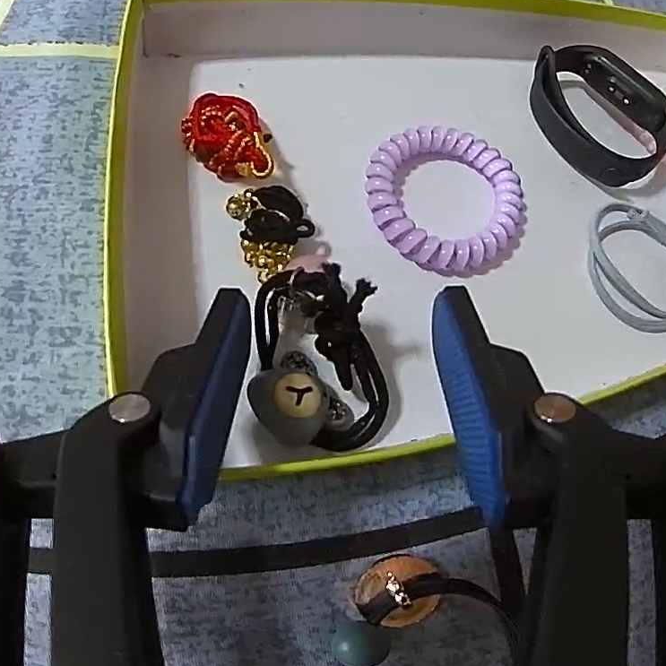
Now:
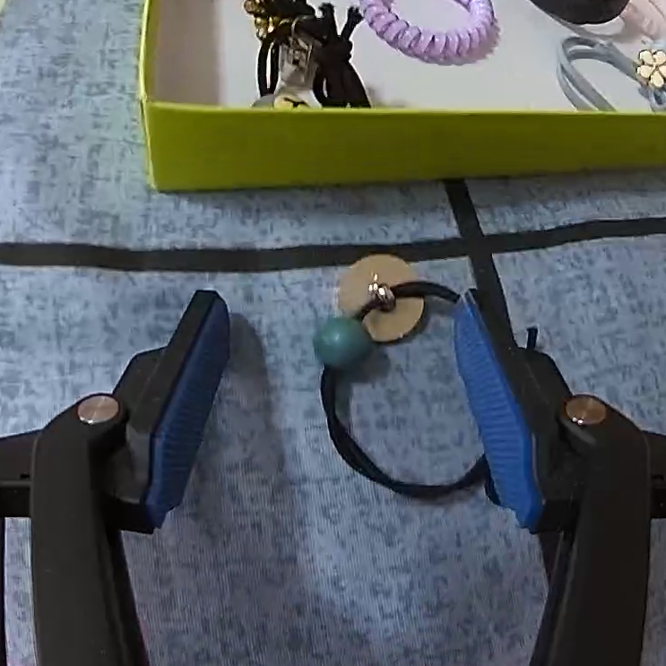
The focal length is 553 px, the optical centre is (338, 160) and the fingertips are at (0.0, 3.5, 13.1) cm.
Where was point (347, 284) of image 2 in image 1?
[362, 587]
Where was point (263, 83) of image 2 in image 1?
[262, 346]
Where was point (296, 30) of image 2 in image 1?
[296, 284]
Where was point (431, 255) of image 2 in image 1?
[448, 531]
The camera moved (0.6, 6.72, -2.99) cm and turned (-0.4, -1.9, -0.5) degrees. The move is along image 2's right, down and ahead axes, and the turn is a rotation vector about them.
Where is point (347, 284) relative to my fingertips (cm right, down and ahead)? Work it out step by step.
Same point in image 1: (362, 587)
Lens distortion: too large to triangulate
Estimated depth ≈ 12.9 cm
Right of the camera = (x - centre x) * depth / focal length = (347 - 338) * 12.9 / 553 = 0.2 cm
Down from the camera = (y - centre y) * depth / focal length = (284 - 160) * 12.9 / 553 = 2.9 cm
From the fingertips = (right, down, depth) - fingertips = (0.2, 2.9, 12.9) - (0.0, 3.5, 13.1) = (0.2, -0.6, -0.2) cm
Is that point where the fingertips would close? yes
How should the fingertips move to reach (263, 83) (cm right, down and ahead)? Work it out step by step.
Same point in image 1: (262, 346)
Lens distortion: small
With the camera's turn undone = (262, 346) rotated by (0.4, 1.9, 0.5) degrees = (279, 340)
Shift in y = 340 - 83 = 257 px
Pixels from centre = 340 - 160 = 180 px
Depth = (focal length * move down - pixels from centre * move ahead) / shift = (553 * 6.72 - 180 * (-2.99)) / 257 = (3716.16 - (-538.2)) / 257 = 4254.36 / 257 = 16.6 cm
Right of the camera = (x - centre x) * depth / focal length = (263 - 338) * 16.6 / 553 = -2.3 cm
Down from the camera = (y - centre y) * depth / focal length = (83 - 160) * 16.6 / 553 = -2.3 cm
From the fingertips = (right, down, depth) - fingertips = (-2.3, -2.3, 16.6) - (0.0, 3.5, 13.1) = (-2.3, -5.8, 3.5) cm
Is that point where the fingertips would close? no
